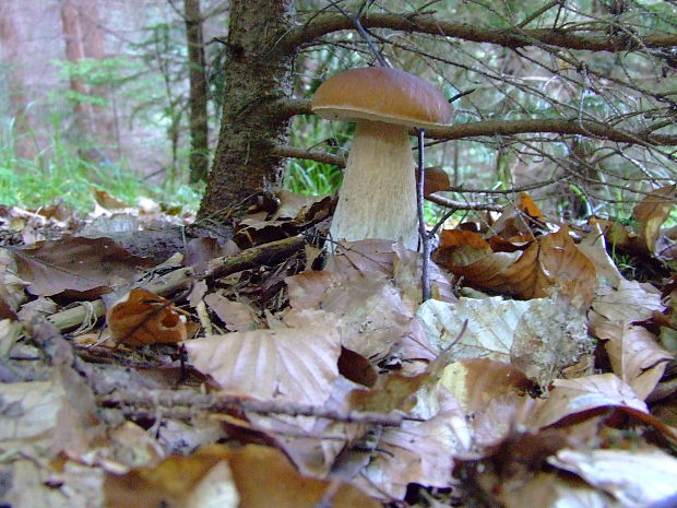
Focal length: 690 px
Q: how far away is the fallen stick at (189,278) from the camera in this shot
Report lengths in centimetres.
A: 45.2 centimetres
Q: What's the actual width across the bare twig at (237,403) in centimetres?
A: 0.6 centimetres
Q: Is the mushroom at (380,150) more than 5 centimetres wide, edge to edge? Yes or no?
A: yes
